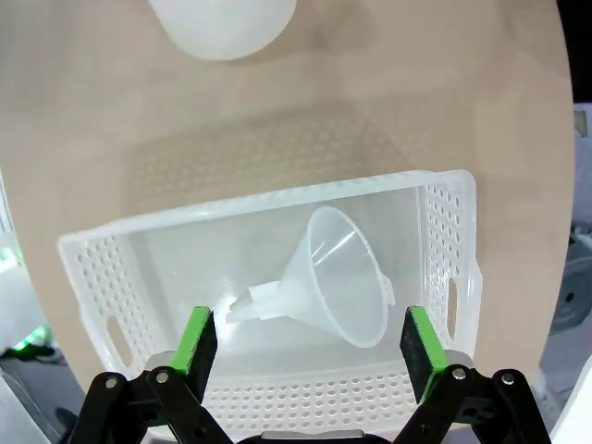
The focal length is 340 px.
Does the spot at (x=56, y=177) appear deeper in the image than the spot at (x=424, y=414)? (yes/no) Yes.
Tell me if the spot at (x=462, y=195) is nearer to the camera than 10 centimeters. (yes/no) No.
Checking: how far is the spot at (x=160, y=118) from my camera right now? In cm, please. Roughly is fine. 25 centimeters.
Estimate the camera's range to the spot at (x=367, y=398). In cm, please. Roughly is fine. 28 centimeters.
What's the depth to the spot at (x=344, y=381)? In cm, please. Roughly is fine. 30 centimeters.
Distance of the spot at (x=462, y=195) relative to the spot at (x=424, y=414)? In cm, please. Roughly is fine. 14 centimeters.
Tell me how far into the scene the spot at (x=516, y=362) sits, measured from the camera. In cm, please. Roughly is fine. 31 centimeters.
